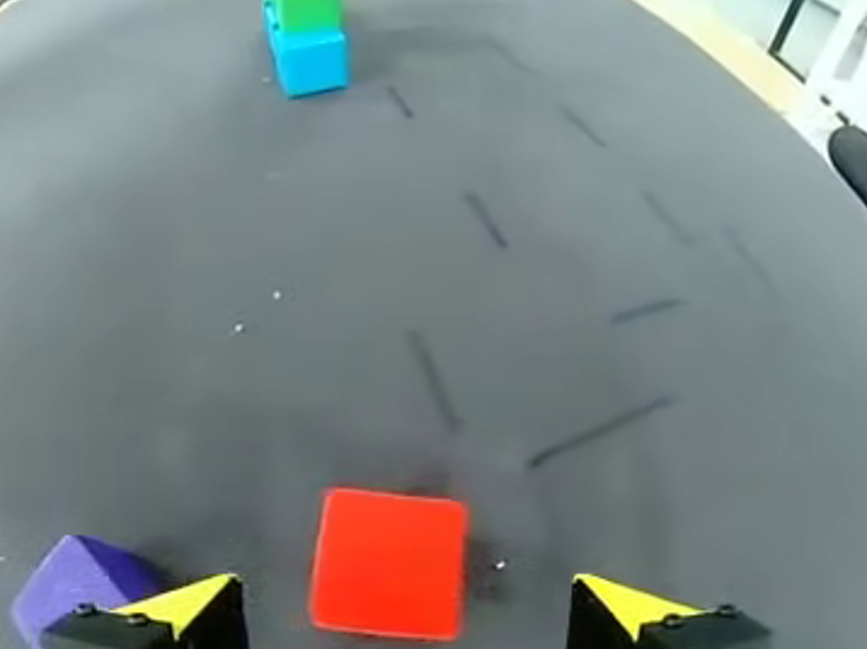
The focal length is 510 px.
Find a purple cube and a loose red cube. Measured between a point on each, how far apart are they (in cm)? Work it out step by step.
Purple cube: at (76, 582), depth ≈ 9.2 cm
Loose red cube: at (388, 560), depth ≈ 10.2 cm
Difference across the image ≈ 7.3 cm
Depth difference = 10.2 - 9.2 = 1.0 cm
Straight-line distance = √(difference across the image² + depth difference²) = √(7.3² + 1.0²) = 7.4 cm
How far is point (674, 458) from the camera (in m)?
0.149
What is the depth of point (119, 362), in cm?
15.0
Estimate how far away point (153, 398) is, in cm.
14.6
